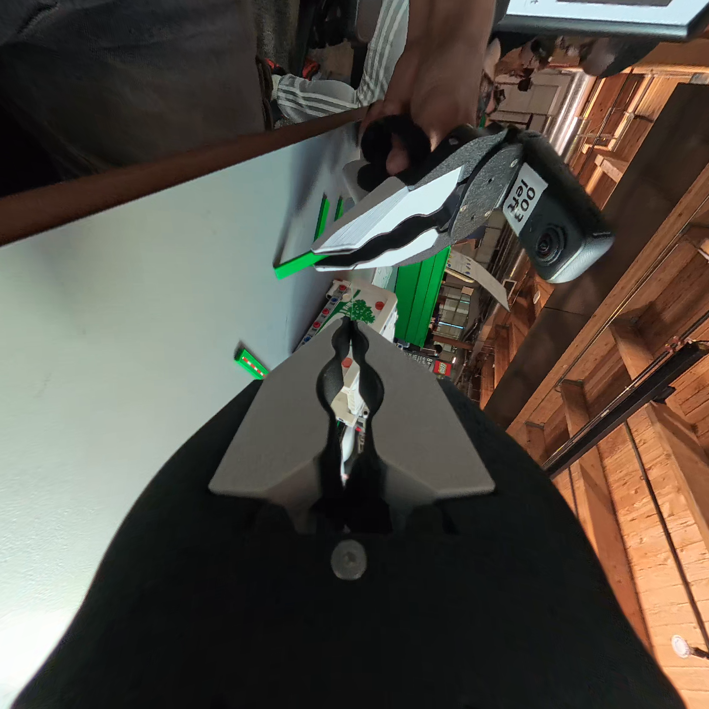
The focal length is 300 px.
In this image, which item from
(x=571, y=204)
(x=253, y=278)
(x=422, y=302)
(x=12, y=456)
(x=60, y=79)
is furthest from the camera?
(x=422, y=302)

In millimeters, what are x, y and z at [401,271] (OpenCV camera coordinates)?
(110, -192, 689)

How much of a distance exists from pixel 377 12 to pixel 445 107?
23.8 centimetres

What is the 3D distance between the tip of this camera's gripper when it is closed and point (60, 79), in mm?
284

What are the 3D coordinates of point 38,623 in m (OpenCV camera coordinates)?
(-0.102, 0.086, 0.096)

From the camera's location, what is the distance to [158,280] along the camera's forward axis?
0.11 m

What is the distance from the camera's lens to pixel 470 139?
168 millimetres

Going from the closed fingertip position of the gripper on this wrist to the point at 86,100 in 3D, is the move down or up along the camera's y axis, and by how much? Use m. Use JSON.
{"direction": "up", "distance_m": 0.177}

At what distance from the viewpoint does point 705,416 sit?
8.914 feet

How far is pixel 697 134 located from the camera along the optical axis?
2.72 meters

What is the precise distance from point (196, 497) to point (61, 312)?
0.06 meters

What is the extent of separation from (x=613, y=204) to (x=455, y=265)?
3.31 meters

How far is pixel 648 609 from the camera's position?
271.8 cm

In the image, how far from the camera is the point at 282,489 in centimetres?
6.5

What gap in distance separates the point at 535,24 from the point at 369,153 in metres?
0.58

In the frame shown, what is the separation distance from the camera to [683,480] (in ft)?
8.00

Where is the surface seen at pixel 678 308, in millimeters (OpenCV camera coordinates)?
(3637, -516, 3339)

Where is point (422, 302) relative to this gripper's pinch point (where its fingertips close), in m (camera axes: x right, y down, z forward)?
(0.165, -0.109, 0.563)

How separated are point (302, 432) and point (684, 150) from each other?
4594 mm

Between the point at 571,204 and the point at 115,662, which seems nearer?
the point at 115,662

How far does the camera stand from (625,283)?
11.986 ft

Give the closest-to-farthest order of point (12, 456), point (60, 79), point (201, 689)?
point (201, 689), point (12, 456), point (60, 79)

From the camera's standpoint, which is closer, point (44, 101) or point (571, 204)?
point (571, 204)

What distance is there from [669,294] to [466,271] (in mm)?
3881

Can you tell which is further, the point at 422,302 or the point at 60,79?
the point at 422,302

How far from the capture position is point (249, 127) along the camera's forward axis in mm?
322

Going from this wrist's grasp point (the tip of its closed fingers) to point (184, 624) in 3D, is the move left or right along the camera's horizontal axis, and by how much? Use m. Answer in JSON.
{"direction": "left", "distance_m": 0.024}
